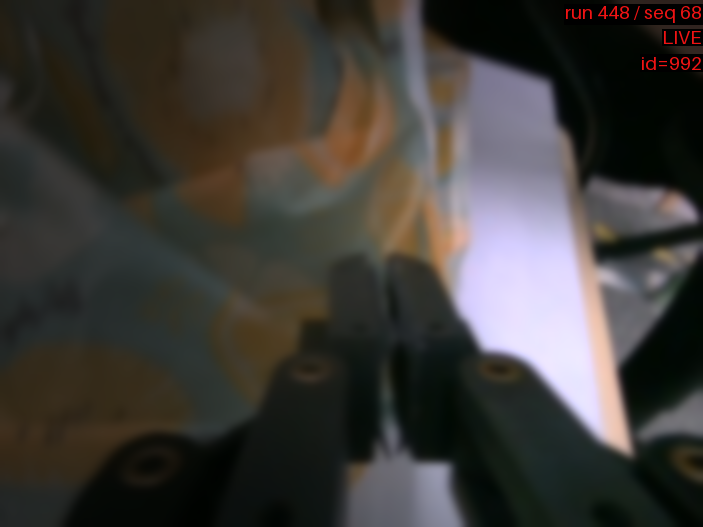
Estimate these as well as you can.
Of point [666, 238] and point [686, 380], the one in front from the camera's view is point [686, 380].
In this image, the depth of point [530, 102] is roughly 33.8 cm.
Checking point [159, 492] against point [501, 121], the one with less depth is point [159, 492].
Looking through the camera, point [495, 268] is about 22.5 cm away.
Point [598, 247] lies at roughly 120.2 cm from the camera.
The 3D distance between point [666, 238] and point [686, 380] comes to 89.7 cm.
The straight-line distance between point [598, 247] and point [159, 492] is 131.5 cm.
